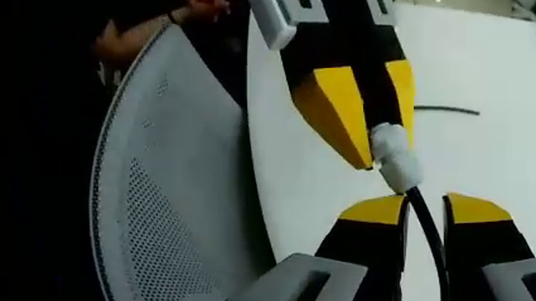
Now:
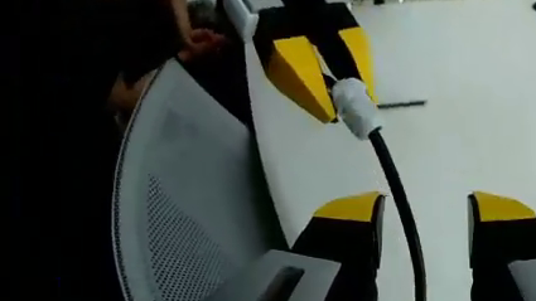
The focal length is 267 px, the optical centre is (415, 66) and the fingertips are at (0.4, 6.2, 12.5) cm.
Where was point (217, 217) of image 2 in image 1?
[200, 204]
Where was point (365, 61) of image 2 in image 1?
[408, 102]
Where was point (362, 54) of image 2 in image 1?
[406, 94]
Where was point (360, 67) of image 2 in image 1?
[402, 109]
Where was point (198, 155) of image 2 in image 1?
[188, 134]
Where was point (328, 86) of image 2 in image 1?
[368, 128]
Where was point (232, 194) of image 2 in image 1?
[217, 180]
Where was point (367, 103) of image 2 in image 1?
[408, 155]
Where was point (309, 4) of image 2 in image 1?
[356, 23]
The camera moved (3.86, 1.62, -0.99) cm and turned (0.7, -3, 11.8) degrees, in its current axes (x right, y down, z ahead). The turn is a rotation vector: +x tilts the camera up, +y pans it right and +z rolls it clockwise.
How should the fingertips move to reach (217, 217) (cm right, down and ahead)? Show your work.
Same point in image 1: (200, 204)
Lens distortion: too large to triangulate
Estimated depth ≈ 18.8 cm
Right of the camera ≈ -20.7 cm
Down from the camera ≈ 15.9 cm
Offset = (right, down, depth) - fingertips = (-20.7, 15.9, 18.8) - (0.4, 6.2, 12.5) = (-21.1, 9.7, 6.3) cm
Between the fingers? no
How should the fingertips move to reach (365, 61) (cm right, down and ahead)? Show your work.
Same point in image 1: (408, 102)
Lens distortion: small
Without the rotation = (408, 102) rotated by (-0.7, 3, -11.8) degrees = (430, 105)
Shift in x = 430 - 365 = 65 px
Pixels from centre = 430 - 415 = 15 px
Depth = (focal length × move right - pixels from centre × move ahead) / shift = (267 × 3.86 - 15 × (-0.99)) / 65 = (1030.62 - (-14.85)) / 65 = 1045.47 / 65 = 16.1 cm
Right of the camera = (x - centre x) × depth / focal length = (365 - 415) × 16.1 / 267 = -3.0 cm
Down from the camera = (y - centre y) × depth / focal length = (61 - 66) × 16.1 / 267 = -0.3 cm
Offset = (right, down, depth) - fingertips = (-3.0, -0.3, 16.1) - (0.4, 6.2, 12.5) = (-3.4, -6.5, 3.6) cm
Between the fingers? no
